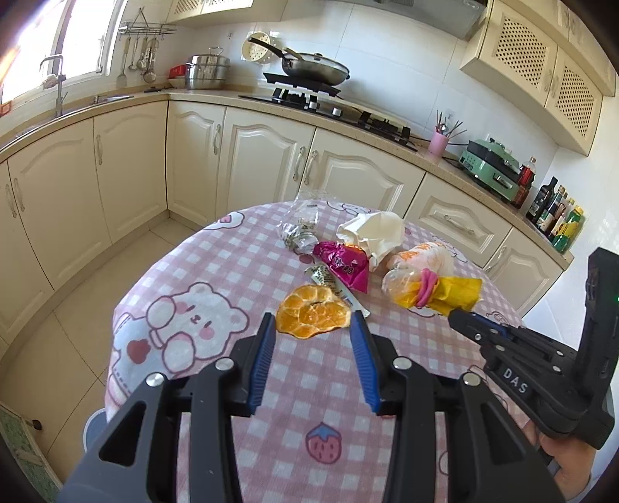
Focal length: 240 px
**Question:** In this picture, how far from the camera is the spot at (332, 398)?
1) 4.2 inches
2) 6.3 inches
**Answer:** 2

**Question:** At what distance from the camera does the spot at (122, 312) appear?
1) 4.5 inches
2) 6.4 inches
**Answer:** 2

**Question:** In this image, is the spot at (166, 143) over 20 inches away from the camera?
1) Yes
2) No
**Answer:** 1

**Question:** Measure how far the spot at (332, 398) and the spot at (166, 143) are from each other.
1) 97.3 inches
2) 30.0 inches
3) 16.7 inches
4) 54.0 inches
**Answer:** 4

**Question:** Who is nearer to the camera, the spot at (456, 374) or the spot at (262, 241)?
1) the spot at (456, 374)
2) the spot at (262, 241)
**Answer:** 1

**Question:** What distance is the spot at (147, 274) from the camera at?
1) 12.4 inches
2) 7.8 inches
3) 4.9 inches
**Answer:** 2

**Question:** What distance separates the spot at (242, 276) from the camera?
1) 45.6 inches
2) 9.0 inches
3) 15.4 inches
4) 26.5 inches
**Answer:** 2

